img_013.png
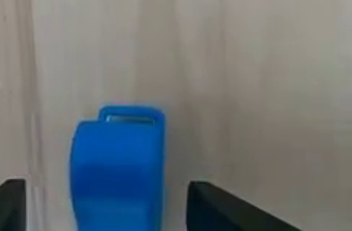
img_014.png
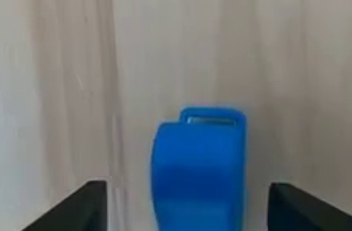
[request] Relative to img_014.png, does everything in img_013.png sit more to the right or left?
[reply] Left.
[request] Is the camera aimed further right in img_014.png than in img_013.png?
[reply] No.
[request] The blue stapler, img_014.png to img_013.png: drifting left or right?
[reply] Left.
